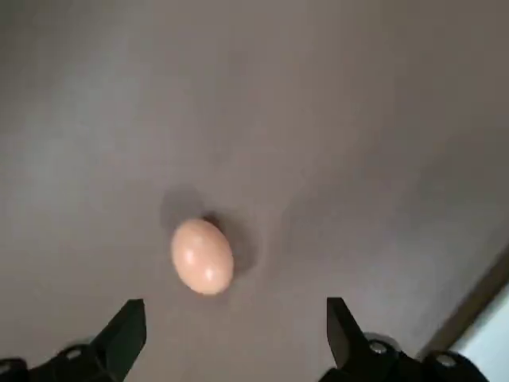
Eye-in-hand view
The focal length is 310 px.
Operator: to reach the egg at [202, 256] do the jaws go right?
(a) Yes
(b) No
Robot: b
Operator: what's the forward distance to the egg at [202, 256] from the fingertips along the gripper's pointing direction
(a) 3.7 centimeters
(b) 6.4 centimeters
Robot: b
